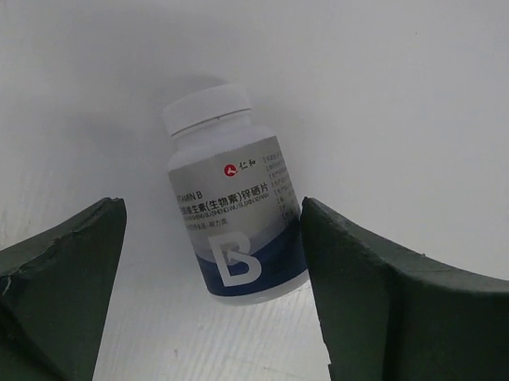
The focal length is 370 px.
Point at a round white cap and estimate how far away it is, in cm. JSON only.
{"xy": [201, 106], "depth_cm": 14.1}
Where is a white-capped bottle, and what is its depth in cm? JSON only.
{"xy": [227, 170], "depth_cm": 13.3}
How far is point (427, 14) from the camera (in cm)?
19.8
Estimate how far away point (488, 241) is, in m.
0.197
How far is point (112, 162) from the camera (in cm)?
18.7
